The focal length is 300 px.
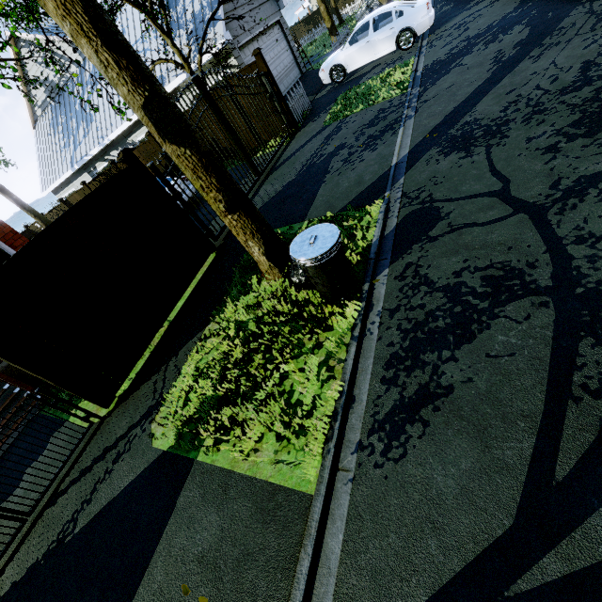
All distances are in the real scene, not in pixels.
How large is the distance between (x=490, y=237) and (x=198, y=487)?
14.5ft

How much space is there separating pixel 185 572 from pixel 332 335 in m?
2.75

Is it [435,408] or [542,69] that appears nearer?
[435,408]

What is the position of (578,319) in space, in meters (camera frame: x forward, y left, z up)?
(2.57, -2.37, -0.16)

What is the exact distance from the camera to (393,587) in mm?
2072

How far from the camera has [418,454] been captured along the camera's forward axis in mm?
2516

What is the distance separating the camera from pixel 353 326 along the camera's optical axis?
12.2 ft

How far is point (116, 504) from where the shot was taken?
365cm

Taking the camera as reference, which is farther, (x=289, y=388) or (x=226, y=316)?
(x=226, y=316)

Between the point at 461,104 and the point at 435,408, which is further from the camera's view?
the point at 461,104

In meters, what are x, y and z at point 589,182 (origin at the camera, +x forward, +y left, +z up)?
(3.43, -3.28, 1.35)

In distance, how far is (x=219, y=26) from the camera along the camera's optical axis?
35.5 feet

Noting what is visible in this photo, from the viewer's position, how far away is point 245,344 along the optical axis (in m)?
4.49

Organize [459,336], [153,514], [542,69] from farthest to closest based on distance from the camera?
[542,69] → [153,514] → [459,336]

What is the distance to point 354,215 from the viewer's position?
5445mm

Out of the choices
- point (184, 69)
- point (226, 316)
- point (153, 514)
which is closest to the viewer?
point (153, 514)

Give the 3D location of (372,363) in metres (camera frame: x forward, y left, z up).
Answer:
(3.33, -0.80, -0.69)

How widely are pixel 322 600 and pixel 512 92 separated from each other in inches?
309

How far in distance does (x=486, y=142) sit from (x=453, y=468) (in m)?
5.03

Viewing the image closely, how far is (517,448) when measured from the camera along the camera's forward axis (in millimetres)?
2219

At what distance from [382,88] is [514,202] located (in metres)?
7.81

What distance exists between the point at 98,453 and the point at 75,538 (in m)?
1.08

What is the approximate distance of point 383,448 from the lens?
2.69 m
